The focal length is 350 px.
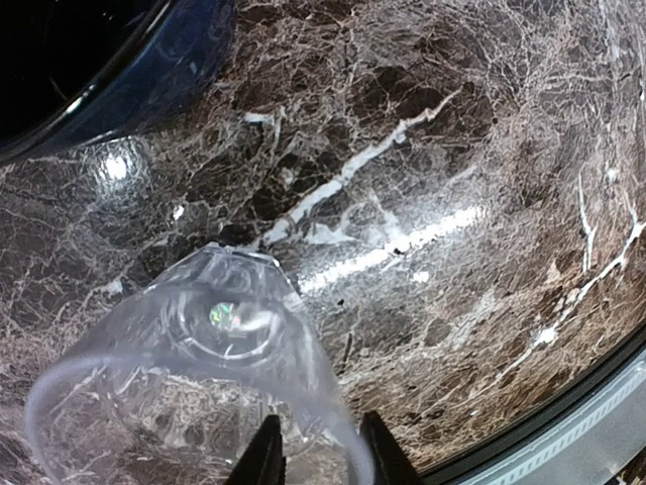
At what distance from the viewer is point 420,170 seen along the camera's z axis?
14.1 cm

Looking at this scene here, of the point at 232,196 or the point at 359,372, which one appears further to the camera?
the point at 359,372

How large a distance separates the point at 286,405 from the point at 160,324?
0.227 feet

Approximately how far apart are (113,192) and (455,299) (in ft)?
0.546

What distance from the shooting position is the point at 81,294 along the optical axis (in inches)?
5.22

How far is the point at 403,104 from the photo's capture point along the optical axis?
131 millimetres

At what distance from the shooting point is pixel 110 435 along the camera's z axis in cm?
14.8

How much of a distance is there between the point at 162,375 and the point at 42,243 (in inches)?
3.22

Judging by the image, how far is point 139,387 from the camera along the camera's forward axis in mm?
141

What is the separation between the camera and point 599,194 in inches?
6.47

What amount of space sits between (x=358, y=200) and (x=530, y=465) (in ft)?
1.086

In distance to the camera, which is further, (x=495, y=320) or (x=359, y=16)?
(x=495, y=320)

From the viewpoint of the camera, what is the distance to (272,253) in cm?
14.2

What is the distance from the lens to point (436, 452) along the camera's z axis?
20.9 cm

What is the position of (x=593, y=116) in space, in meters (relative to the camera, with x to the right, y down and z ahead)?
(0.163, -0.074, 0.147)

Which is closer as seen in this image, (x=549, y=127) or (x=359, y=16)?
(x=359, y=16)

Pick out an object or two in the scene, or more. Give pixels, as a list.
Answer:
- dark blue cup (101, 71)
- clear glass tumbler (192, 394)

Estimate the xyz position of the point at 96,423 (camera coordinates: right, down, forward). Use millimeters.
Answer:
(-118, 97, 144)
